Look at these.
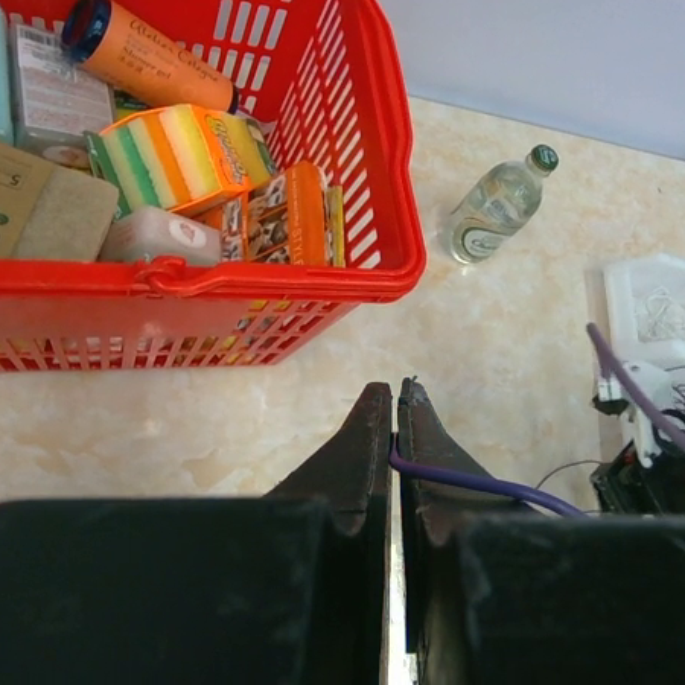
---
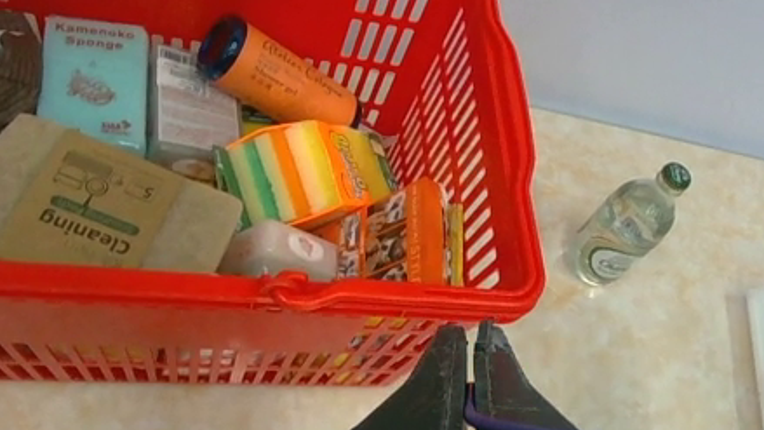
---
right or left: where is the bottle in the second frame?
right
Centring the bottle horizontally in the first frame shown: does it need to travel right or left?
left
